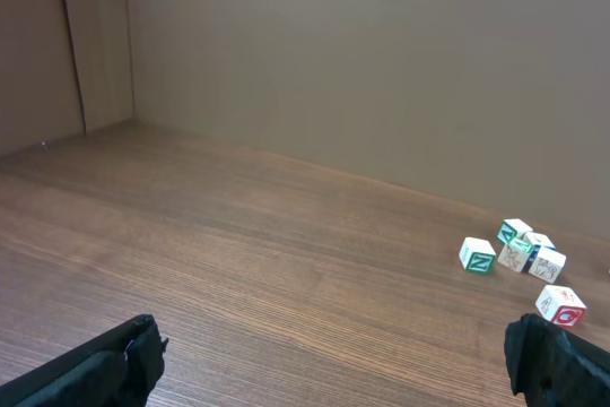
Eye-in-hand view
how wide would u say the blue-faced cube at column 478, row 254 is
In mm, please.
38 millimeters
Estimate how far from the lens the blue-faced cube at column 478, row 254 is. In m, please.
0.433 meters
